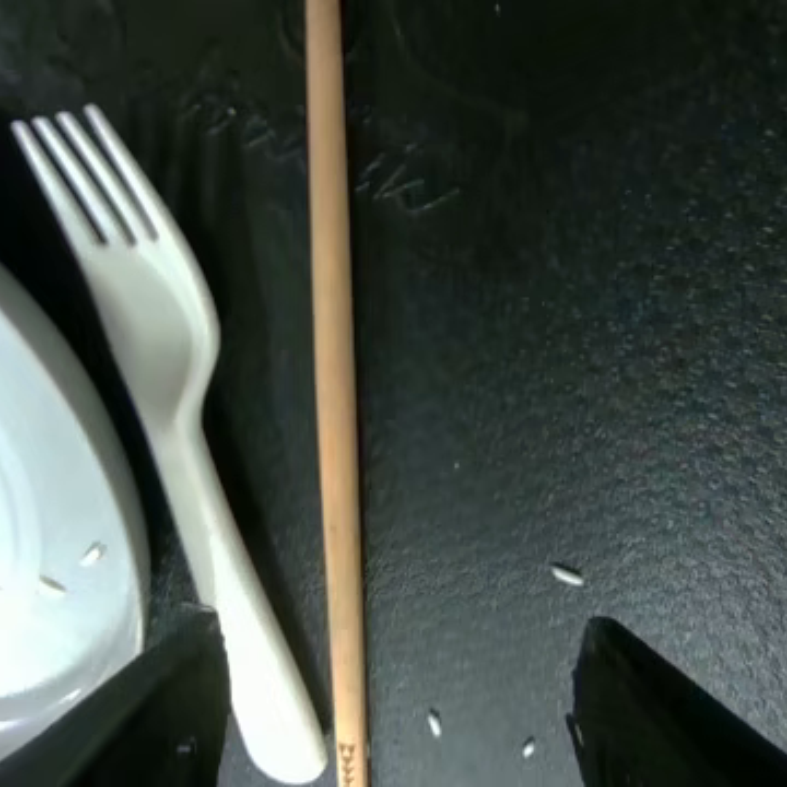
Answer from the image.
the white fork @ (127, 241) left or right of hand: left
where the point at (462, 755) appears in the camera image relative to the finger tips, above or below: below
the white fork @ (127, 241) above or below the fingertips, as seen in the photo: above
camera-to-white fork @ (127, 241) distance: 5 inches
